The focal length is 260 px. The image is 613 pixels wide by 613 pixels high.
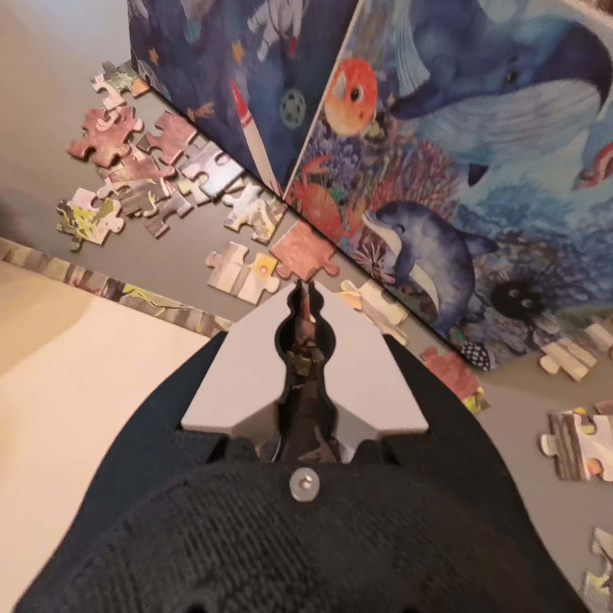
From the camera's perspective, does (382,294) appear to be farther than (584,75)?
Yes

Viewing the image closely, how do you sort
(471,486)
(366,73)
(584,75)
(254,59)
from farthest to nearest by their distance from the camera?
(254,59), (366,73), (584,75), (471,486)

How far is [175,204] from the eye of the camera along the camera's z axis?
171mm

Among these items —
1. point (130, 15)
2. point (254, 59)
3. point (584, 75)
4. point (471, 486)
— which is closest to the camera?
point (471, 486)

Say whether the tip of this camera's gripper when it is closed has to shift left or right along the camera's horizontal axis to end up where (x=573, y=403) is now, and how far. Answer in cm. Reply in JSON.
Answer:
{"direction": "right", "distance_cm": 14.5}

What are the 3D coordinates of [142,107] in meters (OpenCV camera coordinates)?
(-0.119, -0.145, 0.187)

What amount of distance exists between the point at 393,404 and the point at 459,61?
12.2cm

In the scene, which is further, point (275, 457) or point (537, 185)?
point (275, 457)

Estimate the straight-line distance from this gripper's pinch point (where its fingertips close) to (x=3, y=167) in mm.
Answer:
230

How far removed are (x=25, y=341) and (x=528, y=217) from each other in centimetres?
27.2

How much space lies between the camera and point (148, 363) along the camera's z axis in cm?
15.3

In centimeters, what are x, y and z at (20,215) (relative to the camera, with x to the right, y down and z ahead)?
(-19.3, -6.1, 17.4)

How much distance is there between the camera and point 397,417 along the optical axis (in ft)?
0.218

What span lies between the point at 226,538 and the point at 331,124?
156mm

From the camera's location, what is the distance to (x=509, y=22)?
83 millimetres

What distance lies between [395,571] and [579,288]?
0.122 metres

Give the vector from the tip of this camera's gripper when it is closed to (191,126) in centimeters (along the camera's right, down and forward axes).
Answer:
(-8.1, -11.2, 2.8)

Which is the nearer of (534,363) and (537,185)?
(537,185)

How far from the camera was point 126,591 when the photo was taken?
3.8cm

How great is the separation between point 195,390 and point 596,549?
0.206m

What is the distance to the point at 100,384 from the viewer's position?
15.2 centimetres

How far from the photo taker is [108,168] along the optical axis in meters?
0.178

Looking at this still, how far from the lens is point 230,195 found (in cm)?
17.0

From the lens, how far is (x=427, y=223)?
0.123 meters

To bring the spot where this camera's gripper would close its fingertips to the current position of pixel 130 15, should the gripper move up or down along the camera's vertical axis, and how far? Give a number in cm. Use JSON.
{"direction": "up", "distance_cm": 17.2}

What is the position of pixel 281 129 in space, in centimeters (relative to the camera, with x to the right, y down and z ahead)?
(-1.4, -9.8, 14.3)

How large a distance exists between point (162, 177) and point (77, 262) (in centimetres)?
7.8
